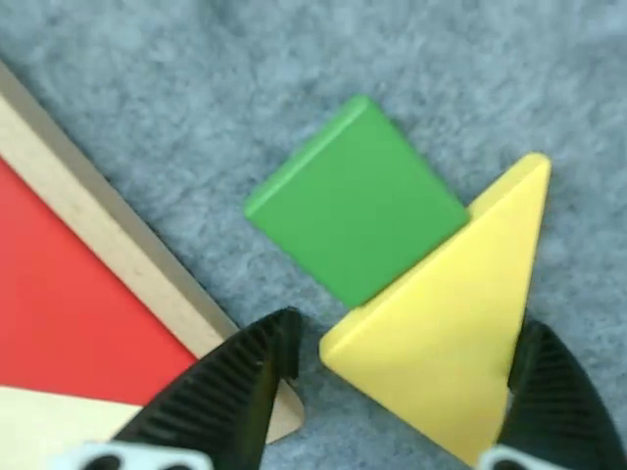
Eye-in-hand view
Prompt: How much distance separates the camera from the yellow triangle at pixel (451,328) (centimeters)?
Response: 10.5 cm

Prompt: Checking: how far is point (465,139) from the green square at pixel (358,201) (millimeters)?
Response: 28 mm

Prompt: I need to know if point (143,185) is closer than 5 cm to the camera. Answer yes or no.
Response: no

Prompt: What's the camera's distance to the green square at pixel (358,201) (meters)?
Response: 0.091 m

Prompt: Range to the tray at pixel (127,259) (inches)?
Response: 3.9 in

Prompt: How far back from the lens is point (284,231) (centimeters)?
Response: 9.5 cm

